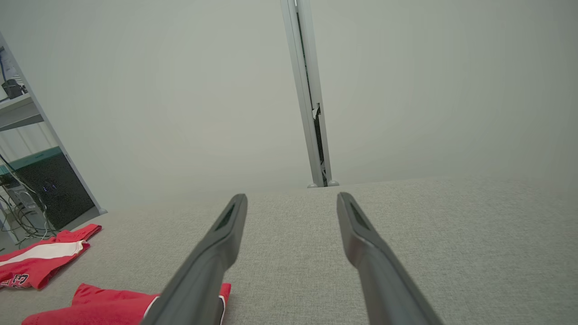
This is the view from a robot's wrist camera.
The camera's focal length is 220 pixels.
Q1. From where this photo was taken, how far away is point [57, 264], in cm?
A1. Roughly 35.3 cm from the viewpoint.

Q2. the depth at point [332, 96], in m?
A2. Around 0.649 m.

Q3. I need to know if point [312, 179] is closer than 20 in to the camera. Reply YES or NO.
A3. NO

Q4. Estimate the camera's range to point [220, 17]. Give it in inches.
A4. Depth: 23.6 in.

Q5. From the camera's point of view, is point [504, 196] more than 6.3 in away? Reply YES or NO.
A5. YES

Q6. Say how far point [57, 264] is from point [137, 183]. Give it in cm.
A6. 59.7 cm or so.

